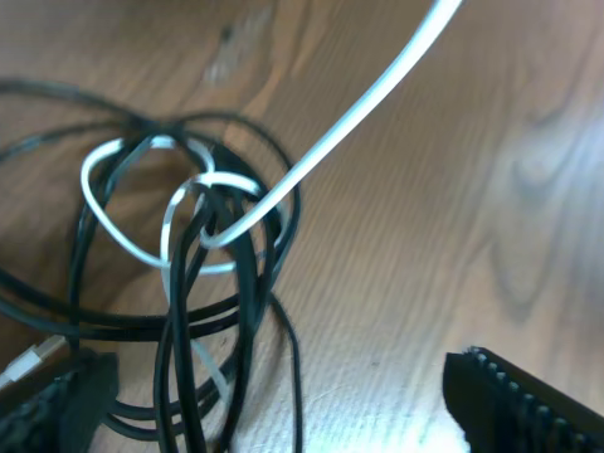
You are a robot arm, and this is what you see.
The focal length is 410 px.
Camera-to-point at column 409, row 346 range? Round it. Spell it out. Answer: twenty-five centimetres
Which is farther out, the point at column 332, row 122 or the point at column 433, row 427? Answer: the point at column 332, row 122
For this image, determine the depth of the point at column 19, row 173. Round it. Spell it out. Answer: twenty-one centimetres
